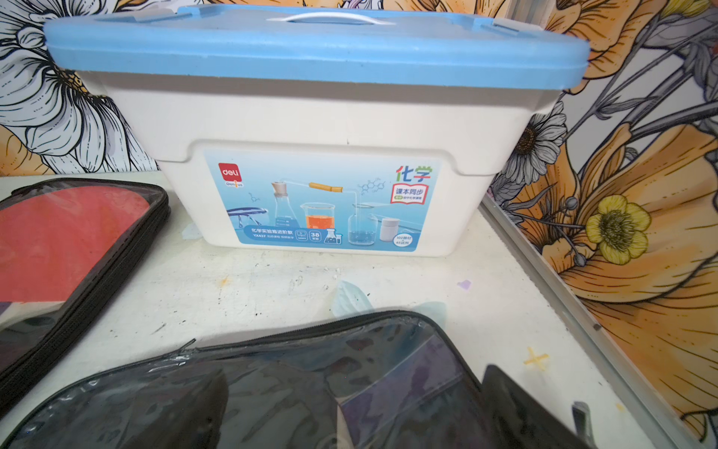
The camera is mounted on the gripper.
Q1. how far forward along the gripper's pointing direction is the pouch at <78, 228> relative to the finger tips
No need to be exact. Say it as you would aloud.
A1. Seventeen centimetres.

Q2. How far apart sideways are the gripper tips and the pouch at <78, 228>, and in what direction? No need to be exact. Say it as you would aloud.
A2. Left by twenty-nine centimetres.

